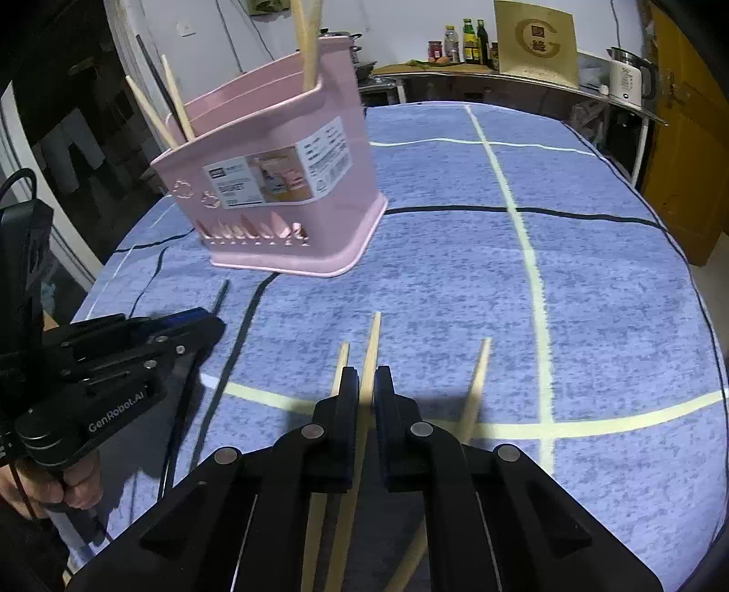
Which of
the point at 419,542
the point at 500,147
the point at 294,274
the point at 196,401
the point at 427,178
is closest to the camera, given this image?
the point at 419,542

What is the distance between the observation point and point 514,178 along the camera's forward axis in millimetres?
207

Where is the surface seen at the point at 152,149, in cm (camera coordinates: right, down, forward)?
(-134.2, -100.1, 119.7)

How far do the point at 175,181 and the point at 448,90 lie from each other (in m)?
1.319

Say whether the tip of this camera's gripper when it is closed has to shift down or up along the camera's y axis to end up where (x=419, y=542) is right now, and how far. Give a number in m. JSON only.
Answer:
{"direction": "down", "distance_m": 0.056}

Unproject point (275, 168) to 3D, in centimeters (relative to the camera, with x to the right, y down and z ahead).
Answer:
(-4.4, -6.9, 12.5)

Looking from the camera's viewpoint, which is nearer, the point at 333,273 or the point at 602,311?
the point at 602,311

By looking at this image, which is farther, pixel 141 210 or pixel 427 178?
pixel 141 210

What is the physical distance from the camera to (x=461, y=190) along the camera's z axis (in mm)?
207

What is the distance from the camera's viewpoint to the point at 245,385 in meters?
0.140

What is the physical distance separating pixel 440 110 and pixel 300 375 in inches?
16.85

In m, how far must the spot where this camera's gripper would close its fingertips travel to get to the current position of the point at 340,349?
0.023

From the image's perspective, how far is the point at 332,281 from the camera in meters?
0.172

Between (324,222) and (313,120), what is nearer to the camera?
(313,120)

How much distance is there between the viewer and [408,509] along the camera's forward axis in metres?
0.089

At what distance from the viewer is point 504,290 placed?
0.456ft

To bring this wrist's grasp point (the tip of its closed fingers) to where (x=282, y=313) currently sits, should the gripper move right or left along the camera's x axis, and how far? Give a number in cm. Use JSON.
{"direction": "left", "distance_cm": 5.0}

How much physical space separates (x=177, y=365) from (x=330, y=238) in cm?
13.5

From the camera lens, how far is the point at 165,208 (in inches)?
15.12

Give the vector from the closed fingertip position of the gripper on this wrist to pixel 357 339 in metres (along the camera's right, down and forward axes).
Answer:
(-0.004, -0.019, 0.013)

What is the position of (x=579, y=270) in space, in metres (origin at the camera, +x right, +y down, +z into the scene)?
(0.132, -0.022, 0.133)

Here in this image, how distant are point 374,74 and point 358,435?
1121 mm

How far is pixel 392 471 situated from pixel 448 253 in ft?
0.433

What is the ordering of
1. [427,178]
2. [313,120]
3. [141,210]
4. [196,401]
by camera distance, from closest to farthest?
[313,120], [196,401], [427,178], [141,210]

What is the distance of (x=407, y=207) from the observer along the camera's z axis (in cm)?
20.6

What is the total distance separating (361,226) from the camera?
0.187 metres

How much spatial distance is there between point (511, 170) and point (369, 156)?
5.61 inches
